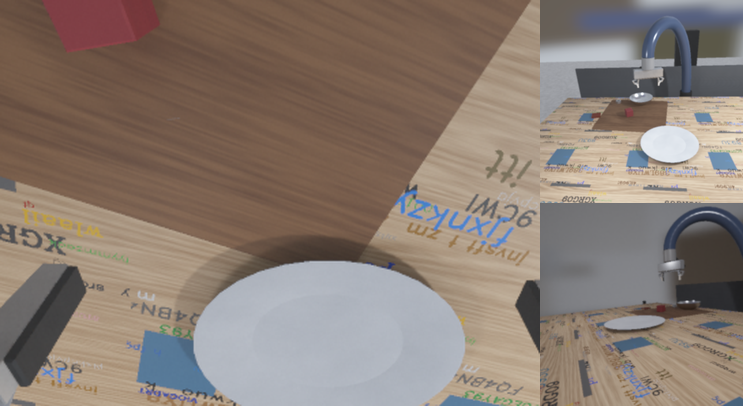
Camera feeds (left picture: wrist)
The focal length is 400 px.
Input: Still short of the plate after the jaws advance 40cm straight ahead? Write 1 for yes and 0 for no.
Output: 0
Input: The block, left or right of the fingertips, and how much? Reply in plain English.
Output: Roughly 10.7cm to the left for the block.
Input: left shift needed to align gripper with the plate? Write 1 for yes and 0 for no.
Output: 0
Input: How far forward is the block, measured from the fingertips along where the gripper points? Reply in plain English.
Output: Approx. 14.8cm.
